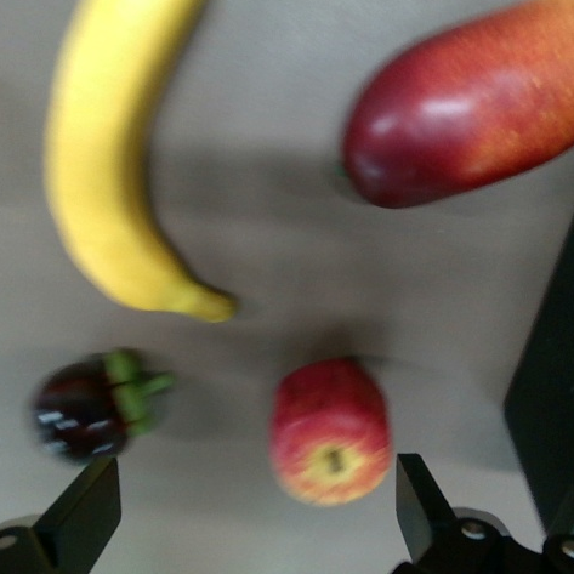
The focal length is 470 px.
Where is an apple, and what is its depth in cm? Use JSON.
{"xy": [330, 432], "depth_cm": 23.3}
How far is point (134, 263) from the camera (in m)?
0.235
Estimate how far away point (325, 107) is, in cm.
22.6
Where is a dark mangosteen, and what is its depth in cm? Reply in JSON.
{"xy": [80, 403], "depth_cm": 25.6}
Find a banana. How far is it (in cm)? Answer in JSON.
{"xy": [109, 162], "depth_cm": 20.9}
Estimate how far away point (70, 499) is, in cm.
12.2
